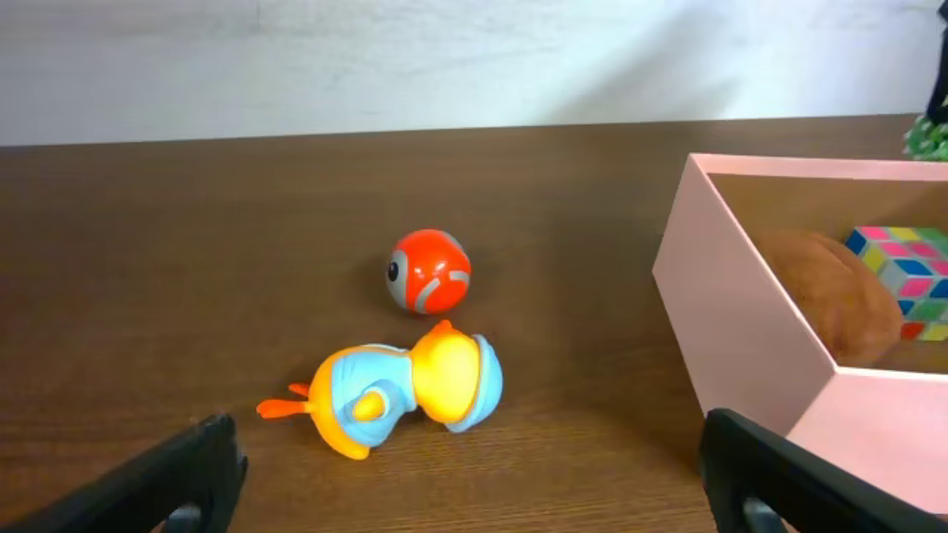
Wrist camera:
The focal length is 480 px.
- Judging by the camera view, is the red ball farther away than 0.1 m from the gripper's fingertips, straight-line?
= yes
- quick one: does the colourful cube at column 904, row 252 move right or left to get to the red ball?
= left
